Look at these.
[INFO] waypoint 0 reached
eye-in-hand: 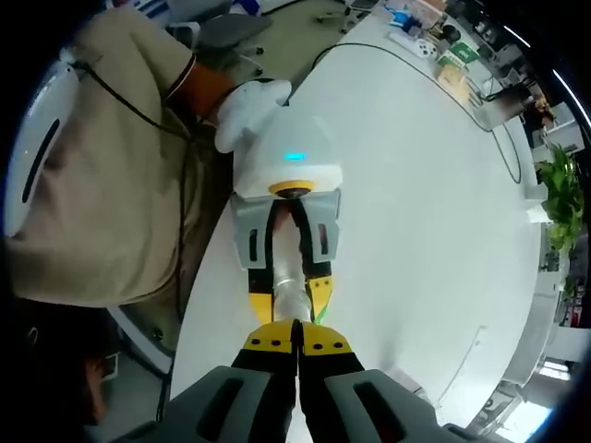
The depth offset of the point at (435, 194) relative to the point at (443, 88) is -0.046 m.
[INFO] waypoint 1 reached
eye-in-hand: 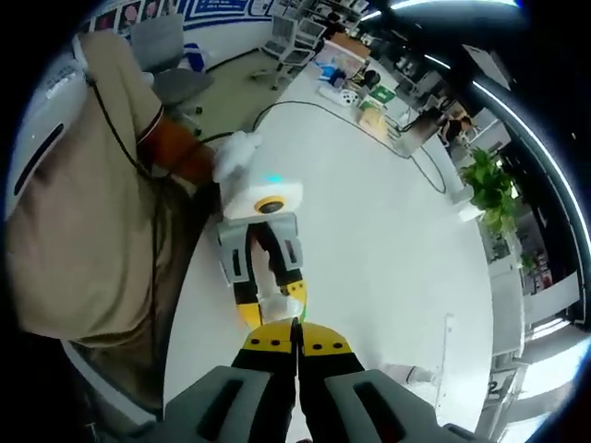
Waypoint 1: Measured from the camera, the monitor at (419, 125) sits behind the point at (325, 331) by 0.427 m.
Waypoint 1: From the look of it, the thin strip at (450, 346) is 0.348 m from the camera.
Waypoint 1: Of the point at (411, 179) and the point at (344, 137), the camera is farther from the point at (411, 179).
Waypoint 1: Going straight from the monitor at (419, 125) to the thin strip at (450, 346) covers 0.695 m.
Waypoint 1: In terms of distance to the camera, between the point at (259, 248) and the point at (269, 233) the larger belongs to the point at (259, 248).
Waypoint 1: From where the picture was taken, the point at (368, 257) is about 0.346 m away.
